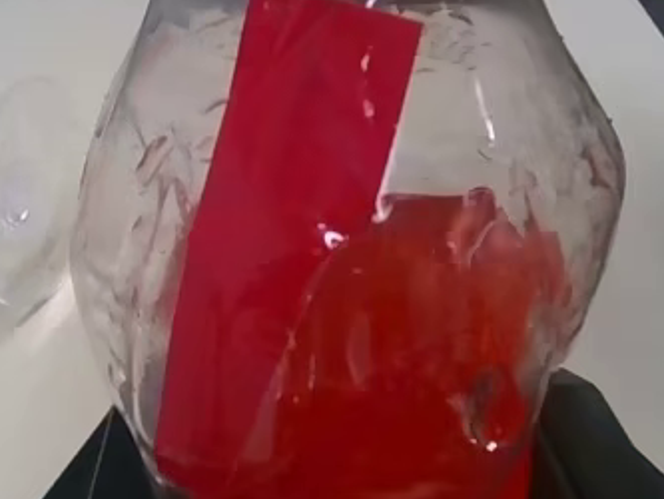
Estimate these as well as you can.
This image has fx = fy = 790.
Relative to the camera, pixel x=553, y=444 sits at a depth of 0.071 m.
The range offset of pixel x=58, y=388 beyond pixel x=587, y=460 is 0.149 m.
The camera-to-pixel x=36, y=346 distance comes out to 0.232 m.
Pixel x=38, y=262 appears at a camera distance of 0.252 m.
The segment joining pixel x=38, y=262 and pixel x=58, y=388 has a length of 0.052 m.
